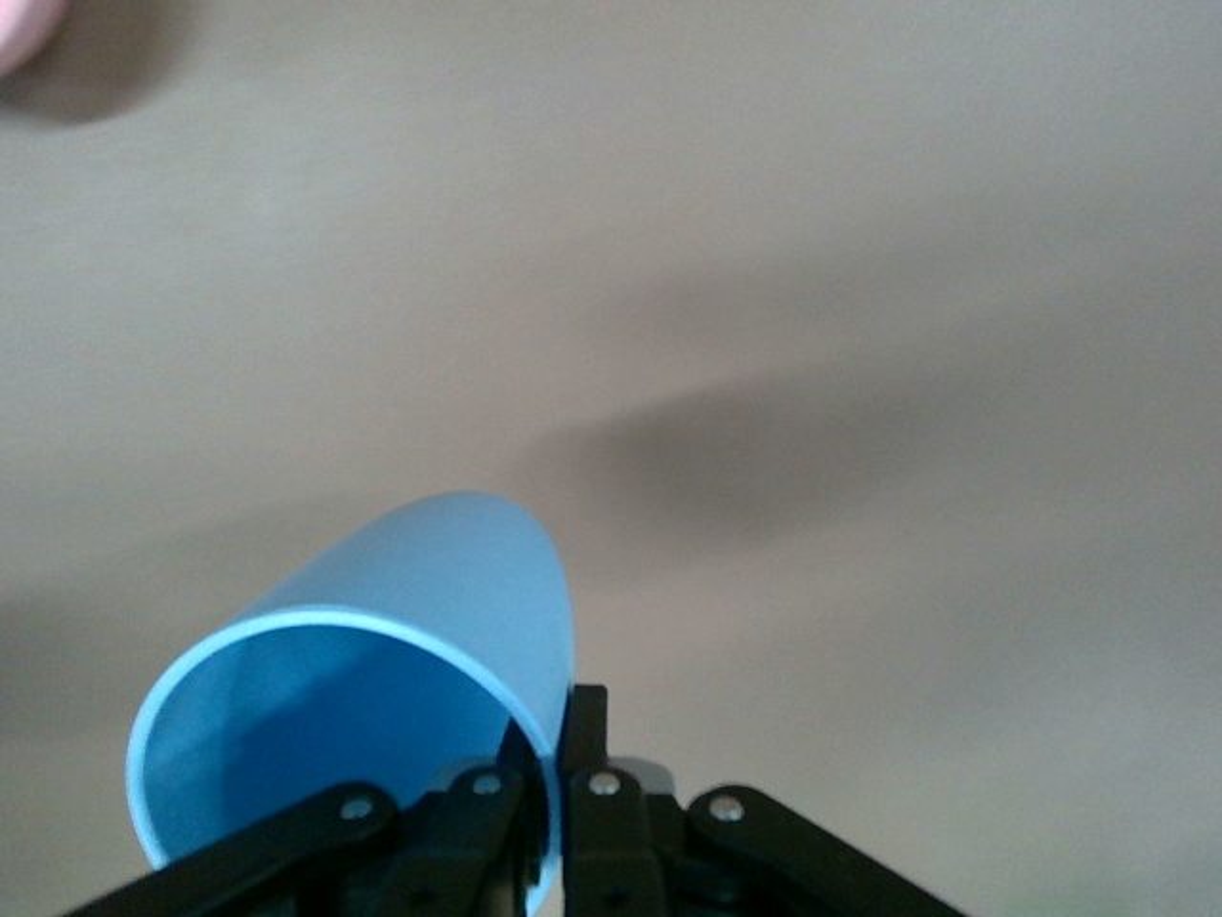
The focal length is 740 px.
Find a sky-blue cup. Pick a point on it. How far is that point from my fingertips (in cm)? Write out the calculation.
Where the fingertips would meet: at (567, 730), depth ≈ 16.4 cm
Sky-blue cup: at (384, 667), depth ≈ 20.8 cm
Ahead = object depth - fingertip depth = 20.8 - 16.4 = 4.4 cm
Right of the fingertips ≈ -5.4 cm
Down from the fingertips ≈ -0.2 cm
Distance = sqrt(ahead^2 + right^2 + down^2) = sqrt(4.4^2 + (-5.4)^2 + (-0.2)^2) = 7.0 cm
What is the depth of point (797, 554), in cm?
39.3
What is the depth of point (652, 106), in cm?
31.6
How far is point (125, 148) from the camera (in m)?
0.305
